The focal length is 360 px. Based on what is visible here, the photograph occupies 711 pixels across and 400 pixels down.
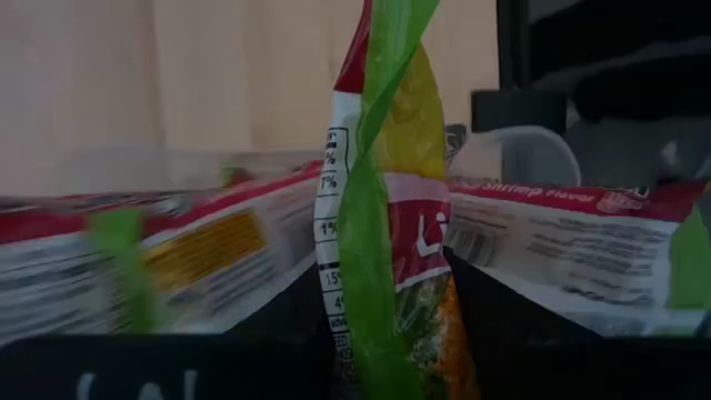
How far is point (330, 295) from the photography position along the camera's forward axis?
71 mm

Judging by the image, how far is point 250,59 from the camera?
0.214m

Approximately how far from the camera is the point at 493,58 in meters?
0.238

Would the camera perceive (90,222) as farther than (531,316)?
Yes

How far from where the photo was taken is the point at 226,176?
0.706ft

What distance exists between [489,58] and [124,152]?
234mm

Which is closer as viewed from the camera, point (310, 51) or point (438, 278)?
point (438, 278)

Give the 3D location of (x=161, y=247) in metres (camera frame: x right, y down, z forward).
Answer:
(-0.066, 0.015, 0.120)

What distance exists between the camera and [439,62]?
23.2 cm

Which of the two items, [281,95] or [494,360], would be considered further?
[281,95]

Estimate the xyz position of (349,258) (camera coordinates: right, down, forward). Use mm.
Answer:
(-2, 11, 72)

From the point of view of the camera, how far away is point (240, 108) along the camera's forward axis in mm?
215

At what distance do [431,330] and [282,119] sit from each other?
17.4cm

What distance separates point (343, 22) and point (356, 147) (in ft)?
0.575

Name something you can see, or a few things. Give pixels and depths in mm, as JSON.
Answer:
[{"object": "others", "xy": [179, 256], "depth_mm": 121}]

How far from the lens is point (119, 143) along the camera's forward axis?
20.6 cm

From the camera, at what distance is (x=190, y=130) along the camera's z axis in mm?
211

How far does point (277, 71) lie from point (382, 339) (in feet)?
0.617
